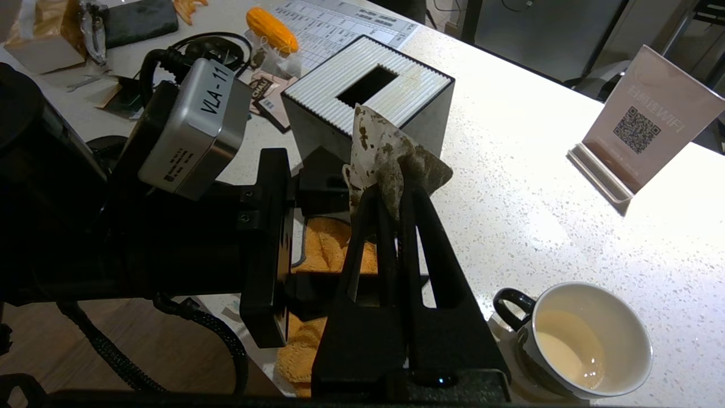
| estimated depth of the cup at pixel [589, 339] | 347 mm |
| depth at the spot at [267, 25] | 667 mm |
| depth gap the ribbed tissue box at pixel [368, 97] vs the spot at [311, 306] | 204 mm |
| the spot at [523, 185] vs the spot at [506, 279] farther | The spot at [523, 185] |
| depth reading for the stained grey-beige tea bag at pixel [390, 151] | 113 mm |
